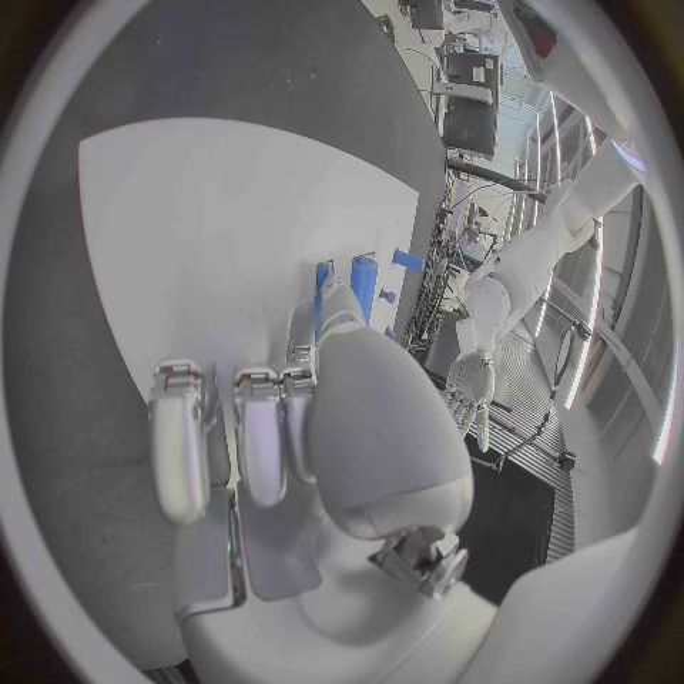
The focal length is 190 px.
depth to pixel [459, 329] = 28.6 cm.
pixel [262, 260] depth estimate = 10.1 cm.
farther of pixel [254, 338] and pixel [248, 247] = Pixel [254, 338].
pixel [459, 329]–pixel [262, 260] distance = 31.5 cm.
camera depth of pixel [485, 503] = 69.2 cm.
